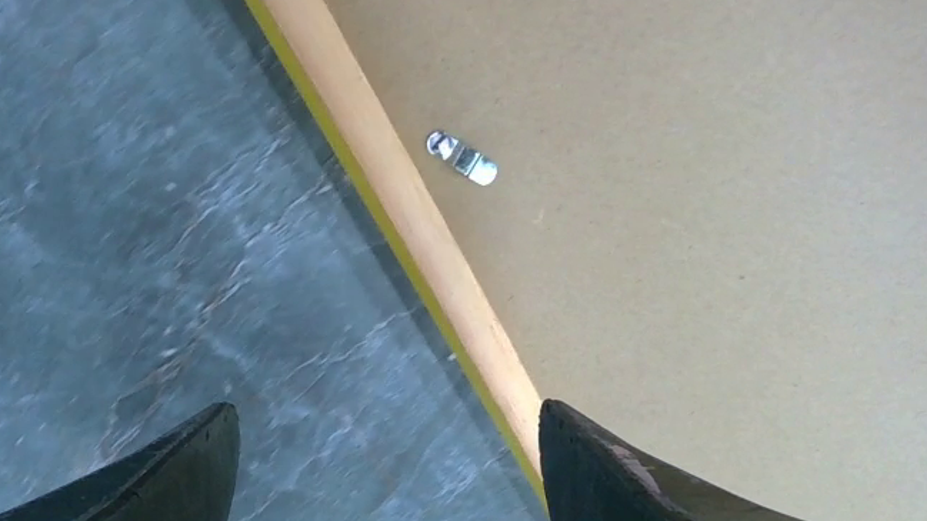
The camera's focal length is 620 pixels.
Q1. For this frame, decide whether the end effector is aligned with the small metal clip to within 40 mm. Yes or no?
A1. yes

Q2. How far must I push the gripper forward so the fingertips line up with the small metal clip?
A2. Approx. 91 mm.

